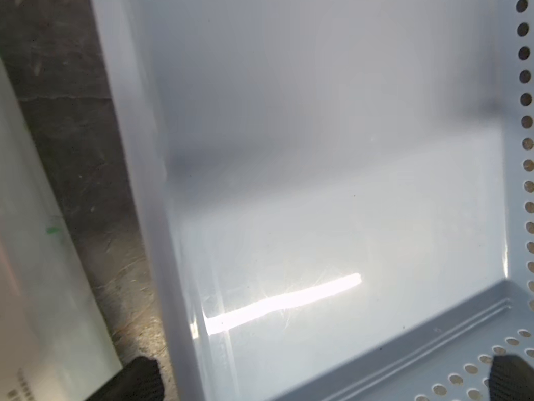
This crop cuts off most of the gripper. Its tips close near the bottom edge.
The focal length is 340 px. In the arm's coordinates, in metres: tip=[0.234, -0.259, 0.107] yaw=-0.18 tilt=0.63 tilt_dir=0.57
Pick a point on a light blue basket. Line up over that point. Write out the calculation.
Light blue basket: at (372, 246)
Spot straight below the gripper: (234, 280)
Offset right in the picture ≈ 0.086 m
Offset up in the picture ≈ 0.008 m
Picture right, in the arm's axes = (cos(yaw), sin(yaw)) = (cos(-0.18), sin(-0.18)) = (0.984, -0.179)
Picture up, in the arm's axes = (-sin(yaw), cos(yaw)) = (0.179, 0.984)
Move = offset right * picture right + offset up * picture up = 0.086 * (0.984, -0.179) + 0.008 * (0.179, 0.984) = (0.086, -0.008) m
Goal = tip + move = (0.234, -0.259) + (0.086, -0.008) = (0.320, -0.267) m
Distance to move = sqrt(0.086^2 + (-0.008)^2) = 0.086 m
Lined up before moving (within 0.02 m)? 0.086 >= 0.02, so no
